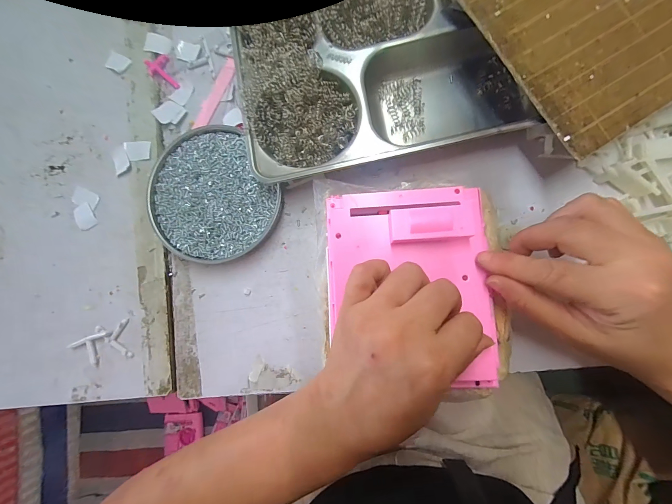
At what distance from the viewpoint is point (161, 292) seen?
0.311 m

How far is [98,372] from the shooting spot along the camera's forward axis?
0.312 meters

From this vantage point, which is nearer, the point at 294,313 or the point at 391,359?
the point at 391,359

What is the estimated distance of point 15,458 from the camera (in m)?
0.803

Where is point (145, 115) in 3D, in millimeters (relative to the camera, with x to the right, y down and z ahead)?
(-209, -150, 329)

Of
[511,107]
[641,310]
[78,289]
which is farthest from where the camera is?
[78,289]

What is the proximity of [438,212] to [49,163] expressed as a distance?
0.423 meters

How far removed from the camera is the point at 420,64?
0.303m

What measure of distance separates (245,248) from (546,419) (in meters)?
0.387

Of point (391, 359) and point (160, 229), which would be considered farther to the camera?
point (160, 229)

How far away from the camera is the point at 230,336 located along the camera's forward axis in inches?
12.03

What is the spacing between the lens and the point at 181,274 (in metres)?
0.319

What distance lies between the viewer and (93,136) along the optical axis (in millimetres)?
337

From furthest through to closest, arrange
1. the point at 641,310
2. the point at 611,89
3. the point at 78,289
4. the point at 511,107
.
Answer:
the point at 78,289 → the point at 511,107 → the point at 611,89 → the point at 641,310

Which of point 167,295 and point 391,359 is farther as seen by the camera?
point 167,295

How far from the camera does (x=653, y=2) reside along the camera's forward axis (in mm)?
256

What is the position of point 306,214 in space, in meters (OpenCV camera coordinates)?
(-0.031, -0.039, 0.310)

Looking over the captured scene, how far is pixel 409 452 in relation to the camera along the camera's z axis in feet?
1.141

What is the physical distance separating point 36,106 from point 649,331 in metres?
0.597

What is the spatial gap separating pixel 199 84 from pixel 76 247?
22.2 cm

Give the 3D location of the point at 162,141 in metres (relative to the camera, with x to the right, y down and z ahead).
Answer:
(-0.191, -0.121, 0.329)

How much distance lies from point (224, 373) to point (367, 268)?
20.3 centimetres

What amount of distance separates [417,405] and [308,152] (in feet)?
0.716
